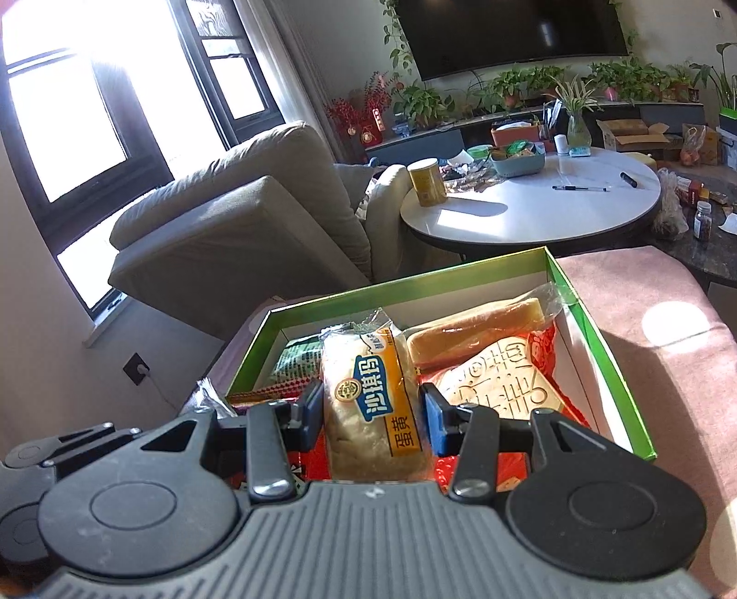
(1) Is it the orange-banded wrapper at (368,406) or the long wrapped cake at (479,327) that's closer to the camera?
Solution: the orange-banded wrapper
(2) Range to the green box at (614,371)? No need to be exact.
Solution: about 0.15 meters
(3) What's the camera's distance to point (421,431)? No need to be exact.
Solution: about 0.11 meters
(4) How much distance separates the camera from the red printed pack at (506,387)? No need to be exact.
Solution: about 0.18 meters
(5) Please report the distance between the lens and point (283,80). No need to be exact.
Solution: about 1.83 meters
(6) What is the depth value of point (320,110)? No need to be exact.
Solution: about 2.11 meters
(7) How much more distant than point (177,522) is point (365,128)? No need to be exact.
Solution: about 2.13 meters
